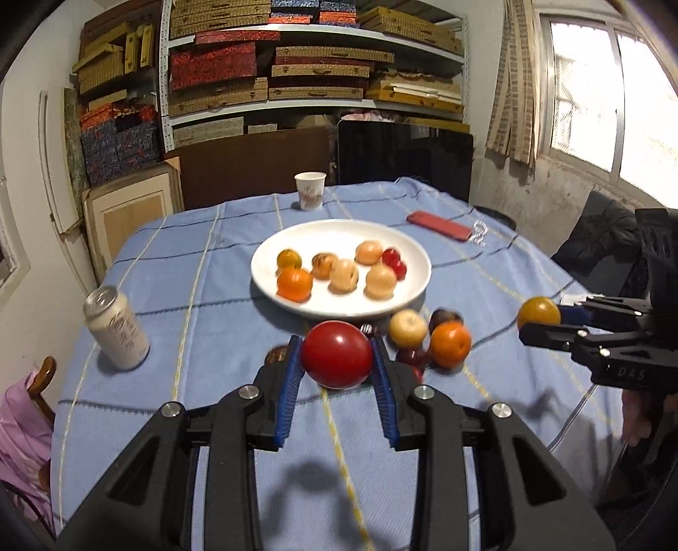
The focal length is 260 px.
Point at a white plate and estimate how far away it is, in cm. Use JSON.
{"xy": [340, 237], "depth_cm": 46.5}
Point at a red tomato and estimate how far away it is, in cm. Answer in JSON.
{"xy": [335, 351], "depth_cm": 10.4}
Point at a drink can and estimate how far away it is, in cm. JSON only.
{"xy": [121, 328], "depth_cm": 21.0}
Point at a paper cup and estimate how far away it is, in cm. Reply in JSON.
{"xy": [309, 182], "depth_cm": 56.0}
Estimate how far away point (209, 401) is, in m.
0.218
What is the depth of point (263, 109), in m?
1.115
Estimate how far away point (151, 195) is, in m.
1.047
